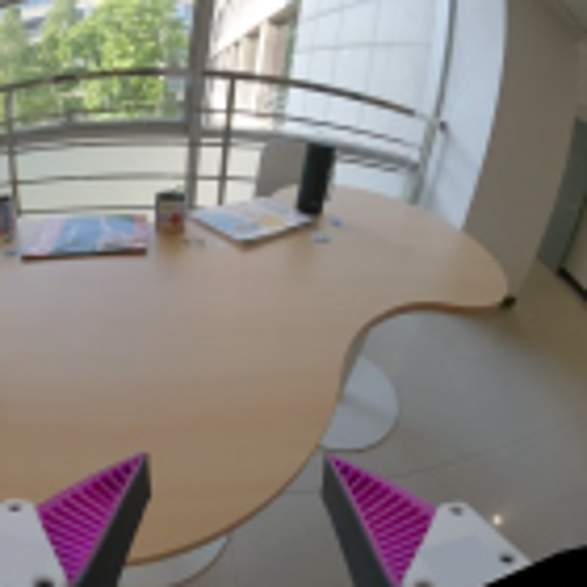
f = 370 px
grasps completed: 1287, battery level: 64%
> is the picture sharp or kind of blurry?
kind of blurry
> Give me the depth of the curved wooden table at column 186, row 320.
Roughly 55.0 cm from the viewpoint.
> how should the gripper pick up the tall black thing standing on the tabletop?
close the jaws gently around its sides and lift it straight up so it doesn't tip over.
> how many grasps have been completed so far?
1287 grasps have been completed so far.
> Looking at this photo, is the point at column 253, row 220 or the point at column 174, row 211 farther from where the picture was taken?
It would be the point at column 253, row 220.
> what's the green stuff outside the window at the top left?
trees
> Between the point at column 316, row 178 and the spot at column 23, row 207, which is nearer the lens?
The point at column 316, row 178 is closest.
